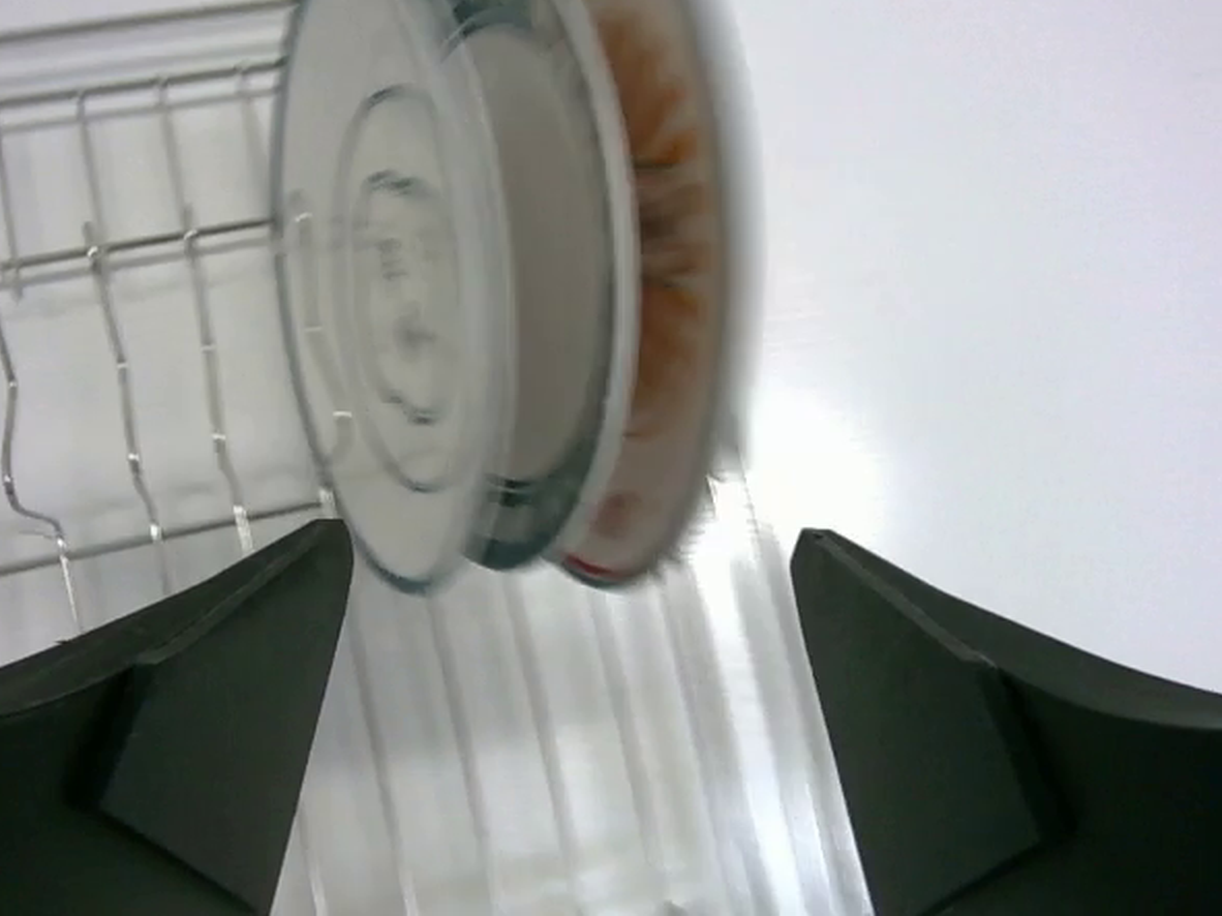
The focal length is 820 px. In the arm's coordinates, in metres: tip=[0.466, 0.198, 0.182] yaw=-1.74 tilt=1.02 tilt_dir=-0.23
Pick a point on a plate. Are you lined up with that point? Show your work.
Plate: at (520, 25)
Spot straight below the gripper: (543, 553)
Error right in the image: about -0.008 m
Error up in the image: about 0.119 m
Image right, in the arm's axes = (cos(yaw), sin(yaw)) = (cos(-1.74), sin(-1.74)) = (-0.168, -0.986)
Image up, in the arm's axes = (-sin(yaw), cos(yaw)) = (0.986, -0.168)
Move = error right * image right + error up * image up = -0.008 * (-0.168, -0.986) + 0.119 * (0.986, -0.168) = (0.119, -0.012) m
Target = tip + move = (0.466, 0.198) + (0.119, -0.012) = (0.585, 0.186) m
Distance to move = sqrt(0.119^2 + (-0.012)^2) = 0.120 m
Lined up (within 0.02 m)? 0.120 >= 0.02, so no
